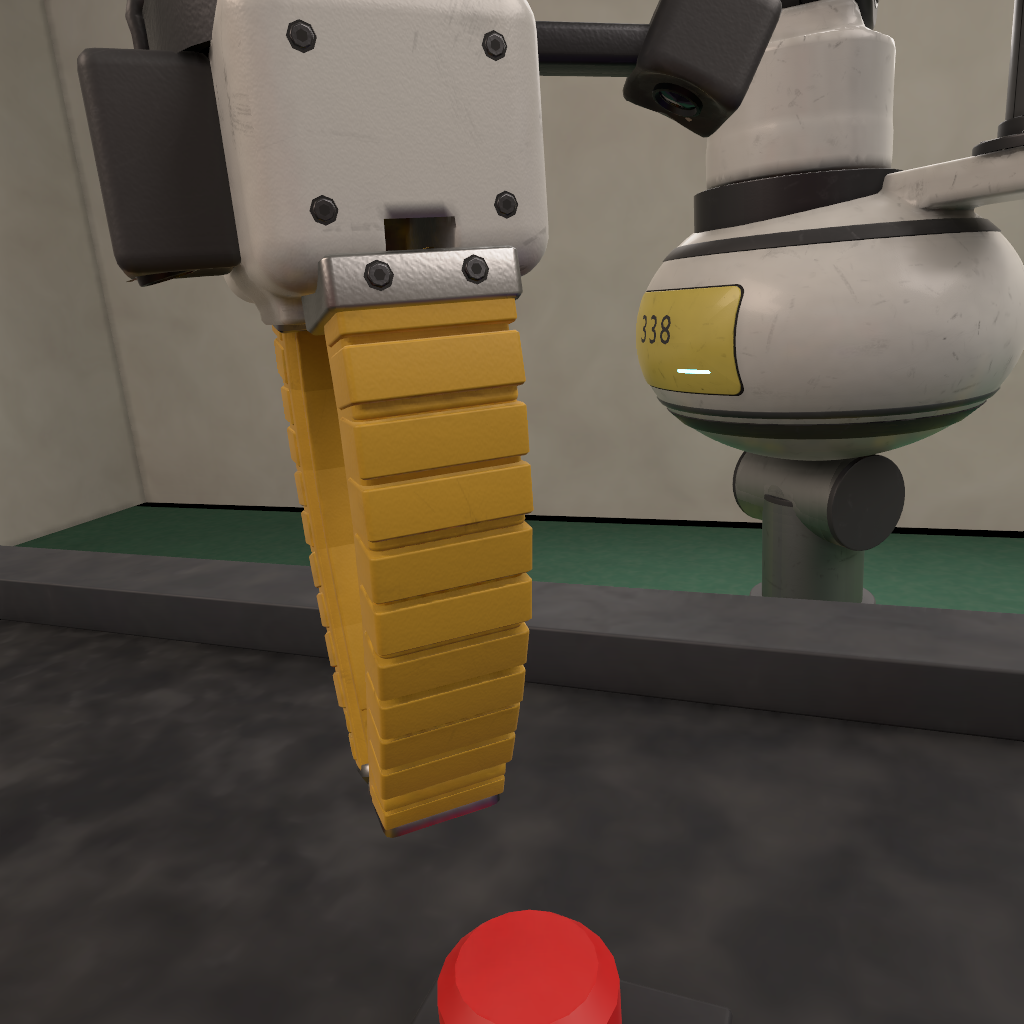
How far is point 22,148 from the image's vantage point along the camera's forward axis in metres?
4.26

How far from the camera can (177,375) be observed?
471.2cm

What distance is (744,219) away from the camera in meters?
0.65

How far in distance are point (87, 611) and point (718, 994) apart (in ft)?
1.88

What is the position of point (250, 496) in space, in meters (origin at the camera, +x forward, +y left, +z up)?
(4.756, 1.583, 0.094)

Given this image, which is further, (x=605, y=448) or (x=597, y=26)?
(x=605, y=448)

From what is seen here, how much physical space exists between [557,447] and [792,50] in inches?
130.83

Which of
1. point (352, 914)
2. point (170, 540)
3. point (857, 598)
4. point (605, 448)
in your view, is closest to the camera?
point (352, 914)

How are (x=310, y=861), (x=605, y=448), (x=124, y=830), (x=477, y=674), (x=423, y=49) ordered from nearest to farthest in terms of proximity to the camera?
1. (x=423, y=49)
2. (x=477, y=674)
3. (x=310, y=861)
4. (x=124, y=830)
5. (x=605, y=448)

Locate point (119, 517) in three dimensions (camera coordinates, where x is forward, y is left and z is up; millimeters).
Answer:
(4736, 2366, -33)

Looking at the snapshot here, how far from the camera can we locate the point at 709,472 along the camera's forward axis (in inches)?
144.99

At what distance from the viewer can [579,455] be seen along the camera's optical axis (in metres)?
3.90

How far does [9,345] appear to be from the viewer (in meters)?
4.22

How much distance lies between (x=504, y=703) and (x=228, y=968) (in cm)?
22.2

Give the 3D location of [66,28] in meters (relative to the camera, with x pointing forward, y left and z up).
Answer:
(4.338, 2.460, 2.669)

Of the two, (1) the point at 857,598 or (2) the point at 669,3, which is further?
(1) the point at 857,598

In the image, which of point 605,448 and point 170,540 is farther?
point 170,540

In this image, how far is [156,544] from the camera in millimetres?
4086

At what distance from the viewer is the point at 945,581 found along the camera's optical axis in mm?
2810

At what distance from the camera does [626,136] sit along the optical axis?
3.42m

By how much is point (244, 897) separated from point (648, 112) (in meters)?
3.62

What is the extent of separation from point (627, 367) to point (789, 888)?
3.50 m
